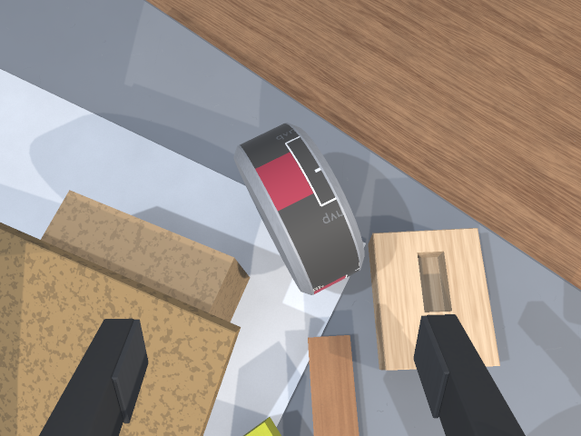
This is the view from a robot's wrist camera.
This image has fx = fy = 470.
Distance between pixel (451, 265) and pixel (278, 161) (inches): 4.4 inches
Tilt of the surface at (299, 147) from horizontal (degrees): 18 deg
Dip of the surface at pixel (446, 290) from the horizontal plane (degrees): 87 deg
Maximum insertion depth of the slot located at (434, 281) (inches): 0.6 inches
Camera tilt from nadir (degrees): 18 deg
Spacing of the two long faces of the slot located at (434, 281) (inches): 0.6 inches
